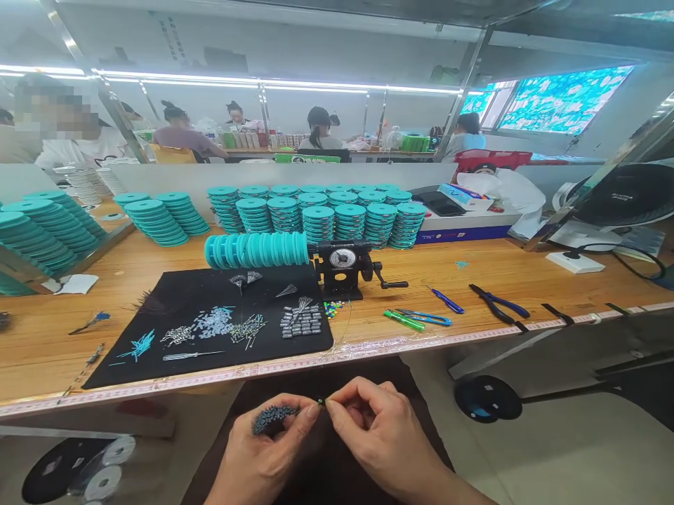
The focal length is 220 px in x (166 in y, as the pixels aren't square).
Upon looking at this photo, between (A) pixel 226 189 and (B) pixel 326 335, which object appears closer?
(B) pixel 326 335

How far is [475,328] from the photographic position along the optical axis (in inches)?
17.04

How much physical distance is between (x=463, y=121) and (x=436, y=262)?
2.566 m

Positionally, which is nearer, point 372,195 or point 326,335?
point 326,335

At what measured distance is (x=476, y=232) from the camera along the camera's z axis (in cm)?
71.5

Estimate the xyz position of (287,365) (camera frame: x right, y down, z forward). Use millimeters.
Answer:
(-78, 236, 353)

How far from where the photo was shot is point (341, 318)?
1.420 feet

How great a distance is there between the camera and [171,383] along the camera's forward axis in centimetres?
32.5

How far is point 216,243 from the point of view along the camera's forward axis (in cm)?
35.3

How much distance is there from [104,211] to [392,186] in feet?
3.517

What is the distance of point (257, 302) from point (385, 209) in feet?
1.400

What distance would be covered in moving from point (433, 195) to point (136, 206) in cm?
120.6

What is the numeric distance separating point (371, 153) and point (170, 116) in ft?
5.977

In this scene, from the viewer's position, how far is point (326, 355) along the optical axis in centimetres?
37.1

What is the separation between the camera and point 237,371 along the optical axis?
13.52 inches

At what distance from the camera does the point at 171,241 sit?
2.074 feet

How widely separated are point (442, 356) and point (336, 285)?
2.970 feet

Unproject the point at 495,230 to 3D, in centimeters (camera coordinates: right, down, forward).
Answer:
(52.0, -9.5, 72.2)

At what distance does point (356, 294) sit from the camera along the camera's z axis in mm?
475

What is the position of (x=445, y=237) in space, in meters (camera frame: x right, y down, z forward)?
(0.344, -0.066, 0.702)
